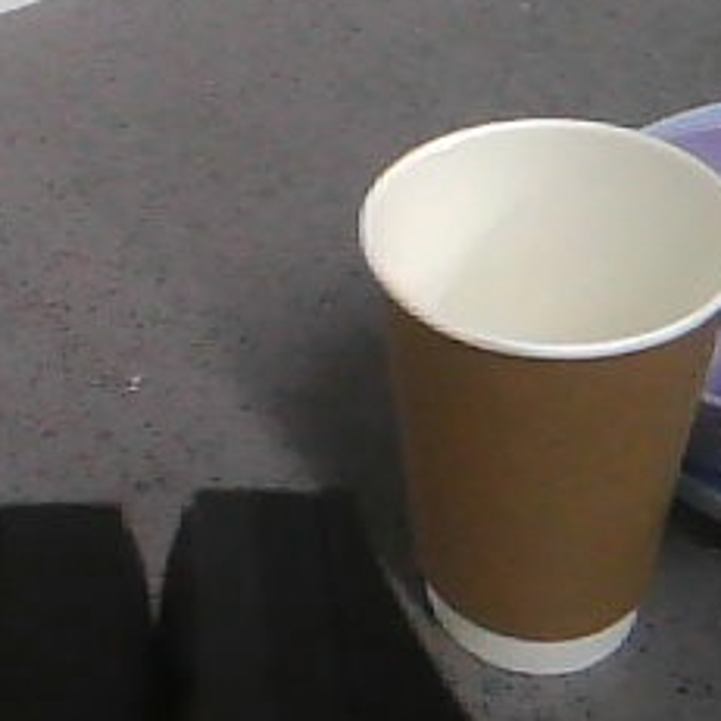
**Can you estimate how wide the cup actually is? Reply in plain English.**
The cup: about 73 mm.

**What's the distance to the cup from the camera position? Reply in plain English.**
It's about 408 mm away.

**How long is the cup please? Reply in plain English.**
Roughly 141 mm at its longest.

